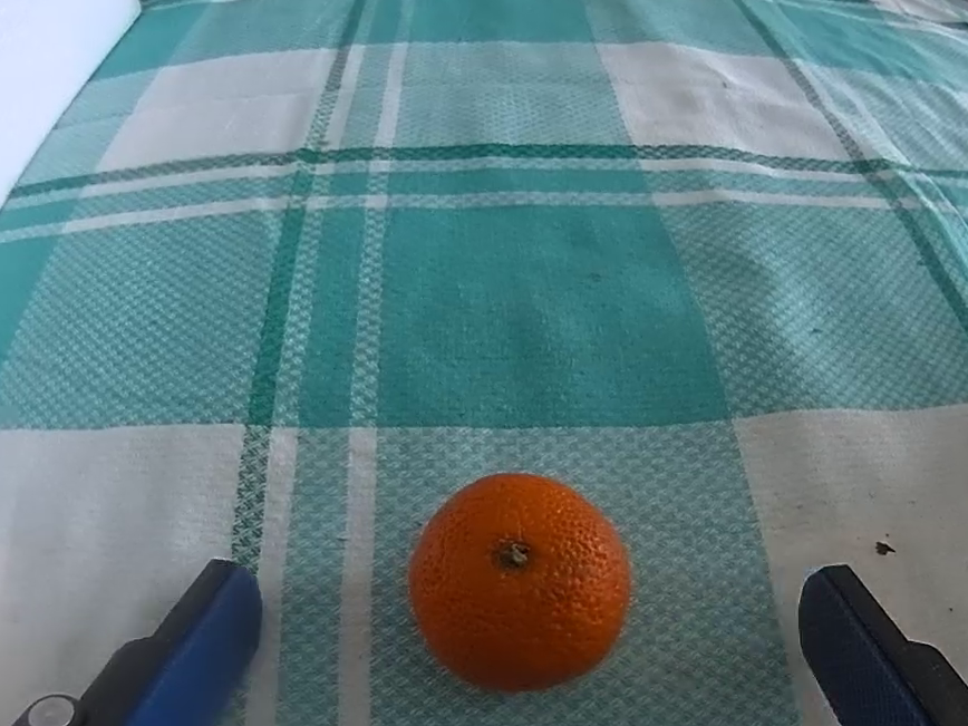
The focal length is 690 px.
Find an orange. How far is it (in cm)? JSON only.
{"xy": [520, 572], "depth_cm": 9.4}
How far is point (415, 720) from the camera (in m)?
0.102
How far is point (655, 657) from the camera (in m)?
0.110
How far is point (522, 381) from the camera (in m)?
0.145
